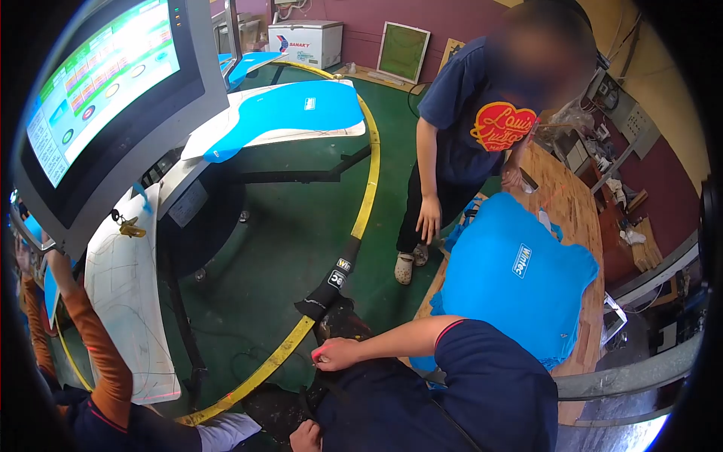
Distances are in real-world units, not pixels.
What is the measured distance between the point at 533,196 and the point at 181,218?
5.745 ft

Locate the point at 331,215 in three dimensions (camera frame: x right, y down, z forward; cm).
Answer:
(-22.7, -11.6, 156.6)

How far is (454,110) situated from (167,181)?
116.8cm

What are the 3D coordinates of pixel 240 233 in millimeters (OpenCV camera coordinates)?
(-874, 8, 1457)

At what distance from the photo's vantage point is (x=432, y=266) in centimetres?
148.3

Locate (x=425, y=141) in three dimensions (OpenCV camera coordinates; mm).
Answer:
(197, -294, 689)

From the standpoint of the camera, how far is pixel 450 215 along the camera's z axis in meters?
1.04

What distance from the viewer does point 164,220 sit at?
99.2cm

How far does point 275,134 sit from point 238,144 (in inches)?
6.64

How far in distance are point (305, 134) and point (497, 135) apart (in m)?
0.70

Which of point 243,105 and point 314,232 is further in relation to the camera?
point 314,232

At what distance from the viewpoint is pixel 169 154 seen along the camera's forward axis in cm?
123.7

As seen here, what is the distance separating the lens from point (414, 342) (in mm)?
415

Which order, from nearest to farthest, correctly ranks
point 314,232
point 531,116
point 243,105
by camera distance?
point 531,116, point 243,105, point 314,232

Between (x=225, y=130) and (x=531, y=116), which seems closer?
(x=531, y=116)

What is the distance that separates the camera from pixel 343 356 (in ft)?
1.67

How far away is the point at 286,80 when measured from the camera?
5.703 feet

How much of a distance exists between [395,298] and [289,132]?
3.658 ft

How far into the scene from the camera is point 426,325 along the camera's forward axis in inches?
16.45

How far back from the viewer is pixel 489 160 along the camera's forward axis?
0.72m

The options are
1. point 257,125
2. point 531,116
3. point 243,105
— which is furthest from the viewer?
point 243,105

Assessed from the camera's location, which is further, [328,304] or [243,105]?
[243,105]

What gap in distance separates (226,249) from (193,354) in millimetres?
833
